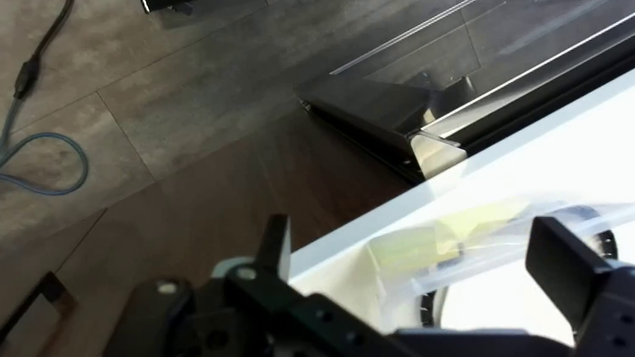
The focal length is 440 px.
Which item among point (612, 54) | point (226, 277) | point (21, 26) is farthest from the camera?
point (21, 26)

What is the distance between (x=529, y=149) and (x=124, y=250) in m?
0.587

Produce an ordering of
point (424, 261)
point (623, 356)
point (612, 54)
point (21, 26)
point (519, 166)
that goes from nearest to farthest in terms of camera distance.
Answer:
1. point (623, 356)
2. point (424, 261)
3. point (519, 166)
4. point (612, 54)
5. point (21, 26)

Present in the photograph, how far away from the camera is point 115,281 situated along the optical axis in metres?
0.577

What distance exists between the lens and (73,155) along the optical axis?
3.501 feet

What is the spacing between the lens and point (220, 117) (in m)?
1.099

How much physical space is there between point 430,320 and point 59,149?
1.008 meters

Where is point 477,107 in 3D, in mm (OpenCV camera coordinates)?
(142, -63, 393)

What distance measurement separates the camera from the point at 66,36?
3.256ft

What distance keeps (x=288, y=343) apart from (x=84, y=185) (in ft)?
3.759

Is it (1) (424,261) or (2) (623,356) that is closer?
(2) (623,356)

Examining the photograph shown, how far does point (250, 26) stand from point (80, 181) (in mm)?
554

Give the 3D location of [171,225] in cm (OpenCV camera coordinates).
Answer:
(-22.8, 7.3, 69.4)

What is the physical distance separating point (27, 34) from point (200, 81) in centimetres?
36.9

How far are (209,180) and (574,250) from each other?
779 mm

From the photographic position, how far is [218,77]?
107.3 centimetres

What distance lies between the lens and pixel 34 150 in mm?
1051

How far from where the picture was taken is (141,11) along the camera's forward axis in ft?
3.299

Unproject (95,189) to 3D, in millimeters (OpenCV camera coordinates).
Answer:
(-543, 26, 1097)

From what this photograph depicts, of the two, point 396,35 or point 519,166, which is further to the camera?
point 396,35

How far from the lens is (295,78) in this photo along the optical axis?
110.5 centimetres

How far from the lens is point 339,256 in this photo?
1.146 feet

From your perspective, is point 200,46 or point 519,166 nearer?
point 519,166
